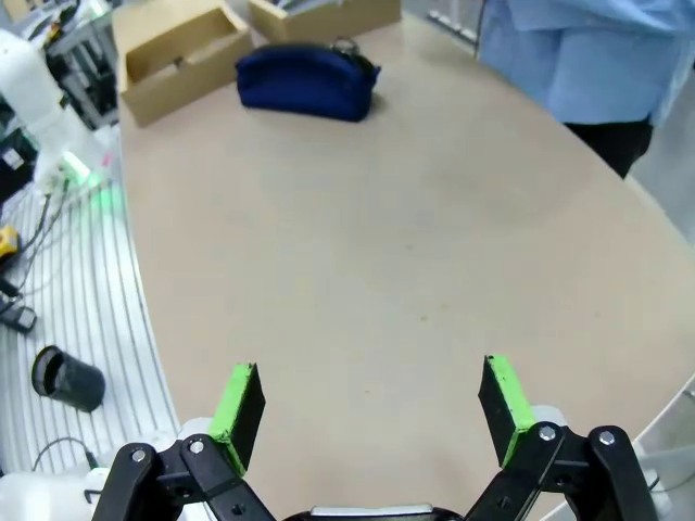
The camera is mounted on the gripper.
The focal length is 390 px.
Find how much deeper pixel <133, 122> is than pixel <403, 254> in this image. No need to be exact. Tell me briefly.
About 0.21 meters further away.
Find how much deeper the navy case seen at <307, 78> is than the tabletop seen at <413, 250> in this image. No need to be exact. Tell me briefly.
About 0.09 meters further away.
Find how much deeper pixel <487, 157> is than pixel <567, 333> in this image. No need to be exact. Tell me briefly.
About 0.12 meters further away.
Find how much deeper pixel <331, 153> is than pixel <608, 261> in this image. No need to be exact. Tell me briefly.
About 0.13 meters further away.
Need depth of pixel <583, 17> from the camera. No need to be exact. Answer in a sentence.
I'd say 0.38 meters.
